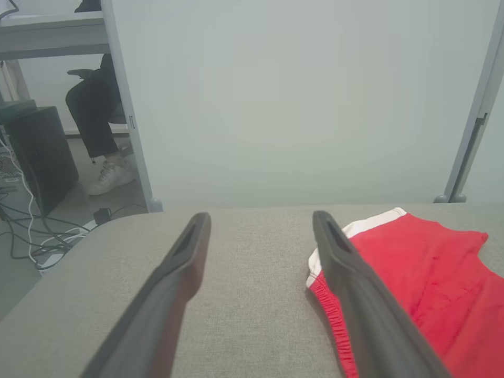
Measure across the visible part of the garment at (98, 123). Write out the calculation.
True size ≈ 41.7 cm
Edge pixels: (88, 78), (105, 154)
Size in the image = √((105 - 88)² + (154 - 78)²) = 78 px
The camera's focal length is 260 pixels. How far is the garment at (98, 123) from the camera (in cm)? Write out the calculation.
Depth = focal length × true size / size in the image = 260 × 41.7 / 78 = 139.0 cm
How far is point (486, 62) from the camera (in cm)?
66.9
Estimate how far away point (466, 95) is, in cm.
70.5
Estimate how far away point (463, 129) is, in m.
0.748
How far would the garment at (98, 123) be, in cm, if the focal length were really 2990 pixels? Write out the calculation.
Depth = focal length × true size / size in the image = 2990 × 41.7 / 78 = 1598.5 cm
